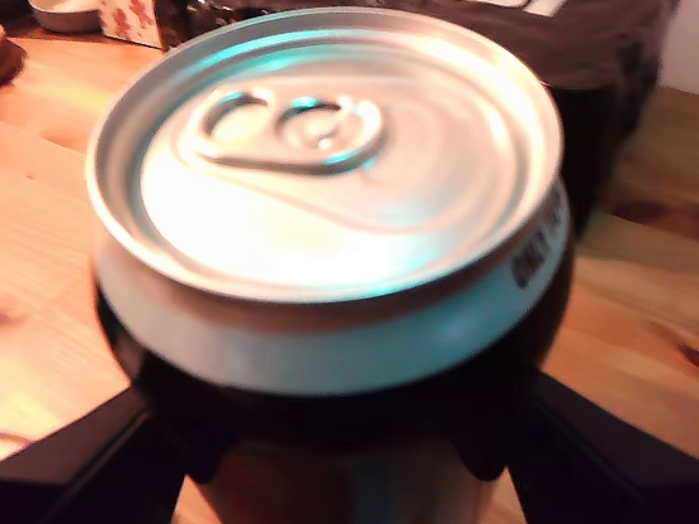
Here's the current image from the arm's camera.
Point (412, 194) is 23.4cm above the table.
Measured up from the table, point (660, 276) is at 0.0cm.
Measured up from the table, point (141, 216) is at 23.2cm.
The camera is 28.1cm above the table.
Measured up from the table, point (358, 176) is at 23.4cm.
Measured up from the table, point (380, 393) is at 22.3cm.
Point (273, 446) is 21.6cm above the table.
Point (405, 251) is 23.2cm above the table.
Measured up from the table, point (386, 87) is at 23.7cm.
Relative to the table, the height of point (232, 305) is 23.1cm.
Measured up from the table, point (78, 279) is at 0.0cm.
